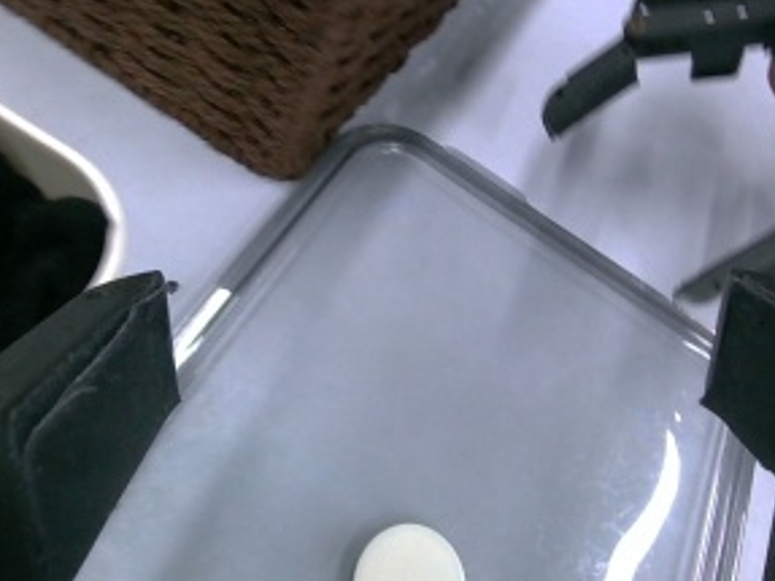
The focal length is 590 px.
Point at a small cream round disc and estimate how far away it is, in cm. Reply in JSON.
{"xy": [409, 555], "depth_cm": 17.5}
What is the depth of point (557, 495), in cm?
20.2
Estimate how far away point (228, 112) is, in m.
0.20
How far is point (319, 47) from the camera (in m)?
0.15
